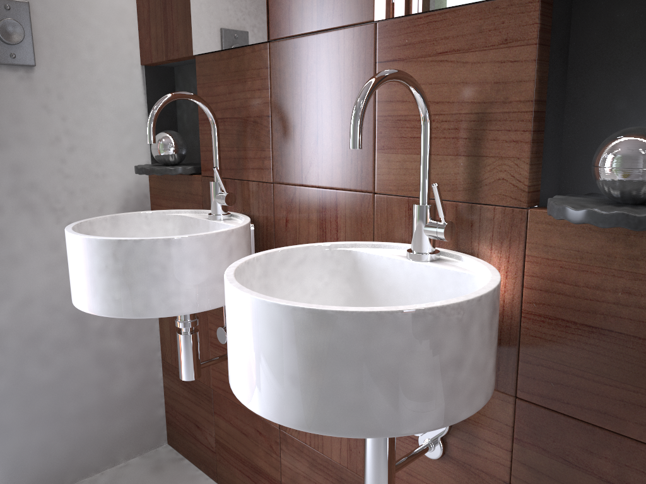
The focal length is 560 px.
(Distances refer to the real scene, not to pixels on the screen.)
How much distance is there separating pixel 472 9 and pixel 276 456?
1163 millimetres

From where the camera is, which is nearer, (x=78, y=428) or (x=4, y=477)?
(x=4, y=477)

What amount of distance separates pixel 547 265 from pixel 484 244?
109mm

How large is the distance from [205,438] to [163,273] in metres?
0.83

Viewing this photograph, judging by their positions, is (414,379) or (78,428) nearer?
(414,379)

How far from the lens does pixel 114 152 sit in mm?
1685

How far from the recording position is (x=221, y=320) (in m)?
1.57

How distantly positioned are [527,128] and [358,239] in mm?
412

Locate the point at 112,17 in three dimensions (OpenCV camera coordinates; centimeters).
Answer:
(-61, -65, 163)

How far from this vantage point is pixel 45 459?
167 centimetres

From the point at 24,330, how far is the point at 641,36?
1610mm

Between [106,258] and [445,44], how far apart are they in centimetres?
76

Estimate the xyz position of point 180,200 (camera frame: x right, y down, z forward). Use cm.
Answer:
(-42, -12, 165)

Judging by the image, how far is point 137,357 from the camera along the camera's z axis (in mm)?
1830

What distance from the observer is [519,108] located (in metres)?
0.86

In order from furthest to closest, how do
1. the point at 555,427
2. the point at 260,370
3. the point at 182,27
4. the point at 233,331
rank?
the point at 182,27 → the point at 555,427 → the point at 233,331 → the point at 260,370

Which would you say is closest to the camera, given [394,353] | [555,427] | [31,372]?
[394,353]

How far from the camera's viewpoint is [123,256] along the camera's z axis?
112cm

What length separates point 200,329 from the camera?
1671 mm

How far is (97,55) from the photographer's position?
161 centimetres

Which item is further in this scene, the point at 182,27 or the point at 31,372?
the point at 31,372

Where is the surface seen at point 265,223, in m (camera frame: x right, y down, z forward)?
(-0.14, -0.05, 1.36)

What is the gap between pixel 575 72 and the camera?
90 centimetres
